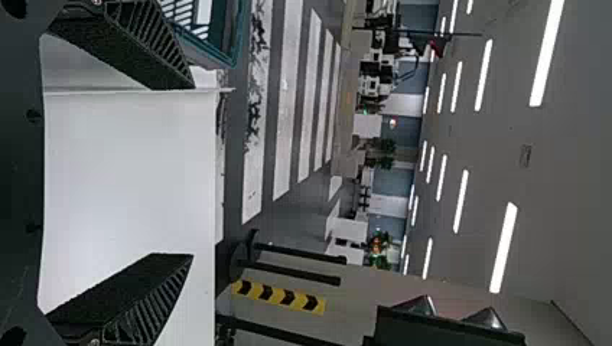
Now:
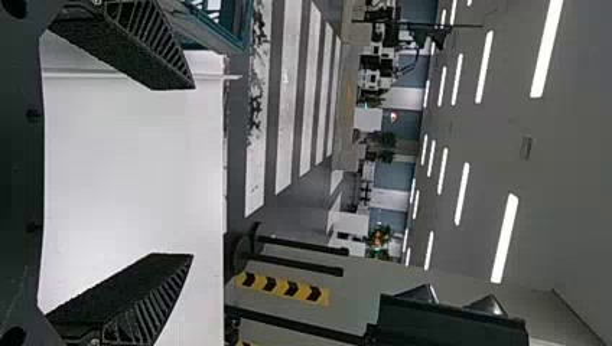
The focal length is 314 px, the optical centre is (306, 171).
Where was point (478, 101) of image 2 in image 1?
[477, 109]
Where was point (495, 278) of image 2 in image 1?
[494, 289]
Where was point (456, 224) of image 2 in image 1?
[455, 231]
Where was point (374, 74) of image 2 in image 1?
[374, 80]
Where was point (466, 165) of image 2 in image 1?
[465, 172]
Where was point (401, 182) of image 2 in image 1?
[401, 188]
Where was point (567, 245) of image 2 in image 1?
[567, 256]
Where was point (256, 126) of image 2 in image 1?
[254, 132]
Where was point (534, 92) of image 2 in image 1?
[533, 101]
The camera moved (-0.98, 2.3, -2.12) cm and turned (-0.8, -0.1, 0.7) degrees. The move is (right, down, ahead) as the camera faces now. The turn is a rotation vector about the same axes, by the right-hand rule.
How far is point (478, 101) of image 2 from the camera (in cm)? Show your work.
Match in image 1: (477, 109)
Lens distortion: small
With the camera's turn undone = (477, 109) rotated by (0.8, 0.1, -0.7) degrees = (477, 102)
Shift in x = 477 - 478 = -1 px, too small to triangulate
Depth by eye ~ 587.1 cm
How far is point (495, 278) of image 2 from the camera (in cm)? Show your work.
Match in image 1: (494, 289)
Lens distortion: small
With the camera's turn undone = (494, 289) rotated by (0.8, 0.1, -0.7) degrees = (495, 282)
Shift in y = 282 - 278 = 4 px, too small to triangulate
Depth by eye ~ 400.0 cm
